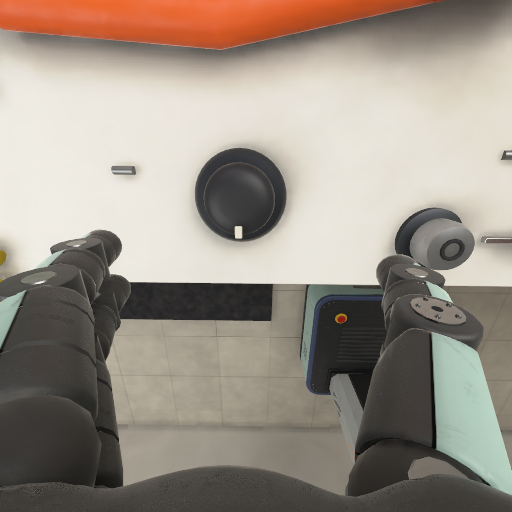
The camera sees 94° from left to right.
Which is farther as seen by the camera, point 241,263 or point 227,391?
point 227,391

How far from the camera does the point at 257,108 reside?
0.844ft

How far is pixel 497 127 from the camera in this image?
0.262m

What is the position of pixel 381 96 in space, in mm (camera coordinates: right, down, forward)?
(133, -169, 252)

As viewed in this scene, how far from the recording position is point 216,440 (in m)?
1.523

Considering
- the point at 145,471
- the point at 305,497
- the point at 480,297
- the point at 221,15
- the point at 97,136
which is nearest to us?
the point at 305,497

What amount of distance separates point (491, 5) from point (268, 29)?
0.215 m

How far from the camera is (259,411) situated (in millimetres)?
1553

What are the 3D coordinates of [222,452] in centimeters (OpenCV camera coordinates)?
(-20.6, 120.7, 146.1)

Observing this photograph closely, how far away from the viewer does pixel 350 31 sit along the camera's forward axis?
233mm

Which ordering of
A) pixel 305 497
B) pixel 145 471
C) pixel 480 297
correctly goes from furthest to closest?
pixel 145 471
pixel 480 297
pixel 305 497

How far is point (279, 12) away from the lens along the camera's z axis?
202mm

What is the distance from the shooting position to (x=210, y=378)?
1.450 metres

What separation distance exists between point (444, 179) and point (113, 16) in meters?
0.373

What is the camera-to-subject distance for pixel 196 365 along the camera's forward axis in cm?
141.3

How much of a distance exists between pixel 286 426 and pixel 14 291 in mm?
1929

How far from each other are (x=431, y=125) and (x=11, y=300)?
1.190ft

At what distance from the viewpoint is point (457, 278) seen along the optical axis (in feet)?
1.082

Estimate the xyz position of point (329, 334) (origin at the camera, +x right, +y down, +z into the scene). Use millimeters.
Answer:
(309, 331, 1001)

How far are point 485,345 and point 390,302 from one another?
1806 millimetres

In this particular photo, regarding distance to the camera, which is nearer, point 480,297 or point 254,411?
point 480,297

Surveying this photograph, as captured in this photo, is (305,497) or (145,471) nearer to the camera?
(305,497)

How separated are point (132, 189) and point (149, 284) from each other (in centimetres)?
101.1
